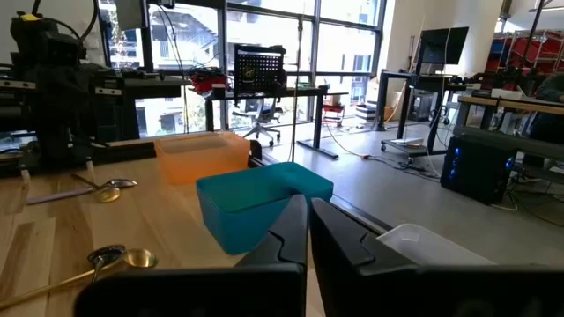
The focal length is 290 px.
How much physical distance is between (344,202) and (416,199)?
65.9 centimetres

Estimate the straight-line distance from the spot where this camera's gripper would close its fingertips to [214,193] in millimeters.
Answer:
365

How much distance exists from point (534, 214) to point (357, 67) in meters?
3.316

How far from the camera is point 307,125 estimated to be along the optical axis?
422.3 cm

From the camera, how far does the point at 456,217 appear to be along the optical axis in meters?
2.188

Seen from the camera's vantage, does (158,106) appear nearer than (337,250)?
No

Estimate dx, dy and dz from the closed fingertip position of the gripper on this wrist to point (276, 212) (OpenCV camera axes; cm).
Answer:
(-2.5, 5.2, 26.7)

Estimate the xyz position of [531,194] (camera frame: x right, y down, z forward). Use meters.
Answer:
(2.267, 0.327, 2.626)

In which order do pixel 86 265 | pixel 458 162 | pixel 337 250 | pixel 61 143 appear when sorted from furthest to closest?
1. pixel 458 162
2. pixel 61 143
3. pixel 86 265
4. pixel 337 250

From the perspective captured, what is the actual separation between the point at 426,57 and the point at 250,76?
1997 mm

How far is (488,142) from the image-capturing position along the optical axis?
2414 millimetres

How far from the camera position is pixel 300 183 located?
50.7cm

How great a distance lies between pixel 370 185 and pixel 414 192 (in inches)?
15.35

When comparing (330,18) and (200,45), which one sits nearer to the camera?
(200,45)

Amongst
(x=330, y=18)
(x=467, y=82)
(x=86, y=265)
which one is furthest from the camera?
(x=330, y=18)

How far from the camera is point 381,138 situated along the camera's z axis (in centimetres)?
413.0

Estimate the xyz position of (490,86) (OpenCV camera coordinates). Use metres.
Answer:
(2.148, -0.765, 2.997)

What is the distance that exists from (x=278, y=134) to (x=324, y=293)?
12.543ft

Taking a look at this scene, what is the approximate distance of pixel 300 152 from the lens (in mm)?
3514

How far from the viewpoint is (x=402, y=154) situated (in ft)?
11.618

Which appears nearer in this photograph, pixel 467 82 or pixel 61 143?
pixel 61 143

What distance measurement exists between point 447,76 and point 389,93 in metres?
1.507

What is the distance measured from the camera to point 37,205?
1.517 ft

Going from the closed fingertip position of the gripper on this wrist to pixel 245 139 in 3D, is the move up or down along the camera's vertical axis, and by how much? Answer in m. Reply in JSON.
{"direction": "up", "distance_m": 0.063}

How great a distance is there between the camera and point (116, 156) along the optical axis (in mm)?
666

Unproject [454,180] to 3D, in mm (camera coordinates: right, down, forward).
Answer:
(1549, 204, 2639)

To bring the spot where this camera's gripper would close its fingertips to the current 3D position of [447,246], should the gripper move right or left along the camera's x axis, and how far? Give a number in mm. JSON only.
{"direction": "right", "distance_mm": 164}
